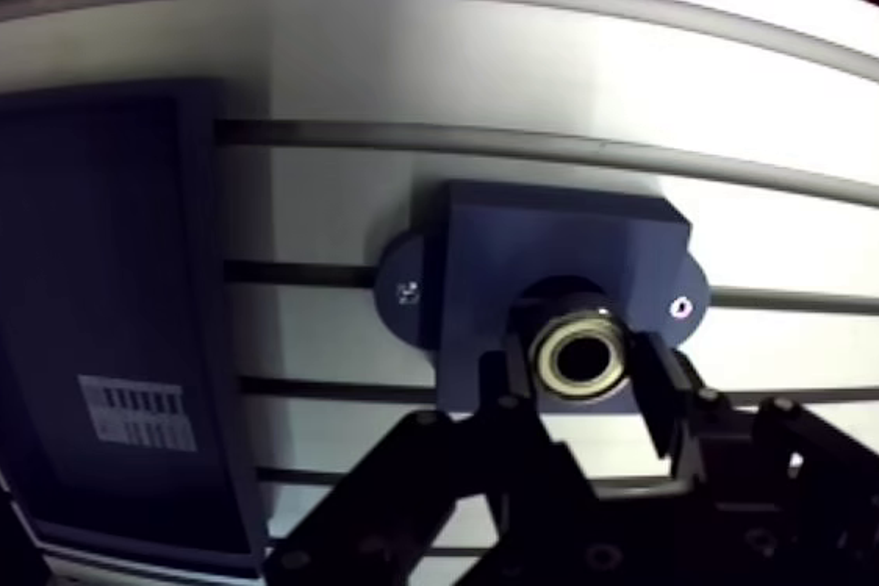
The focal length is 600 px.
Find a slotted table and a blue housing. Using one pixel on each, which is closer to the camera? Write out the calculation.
Slotted table: at (850, 194), depth ≈ 20.7 cm
Blue housing: at (556, 235), depth ≈ 17.5 cm
Comparison: 17.5 < 20.7
Answer: blue housing
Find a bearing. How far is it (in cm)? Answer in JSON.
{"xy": [584, 357], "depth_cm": 17.8}
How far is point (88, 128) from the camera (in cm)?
16.4
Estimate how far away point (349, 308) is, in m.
0.21
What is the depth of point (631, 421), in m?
0.24
